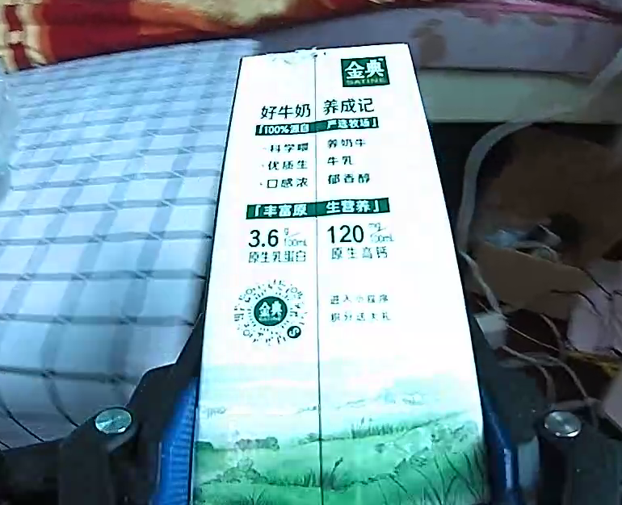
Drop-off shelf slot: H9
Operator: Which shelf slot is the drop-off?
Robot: The drop-off shelf slot is H9.
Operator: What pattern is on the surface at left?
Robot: A blue-grey check on white
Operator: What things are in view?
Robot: Carton, gripper jaws, checked surface, colourful fabric, cables
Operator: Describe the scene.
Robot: A tall white and green carton with Chinese text is held between the dark jaws of a gripper. To the left is a light checked surface, with red and yellow fabric along the top. White cables and other clutter sit in a darker area to the right.
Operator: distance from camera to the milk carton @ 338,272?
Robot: Approx. 10 centimeters
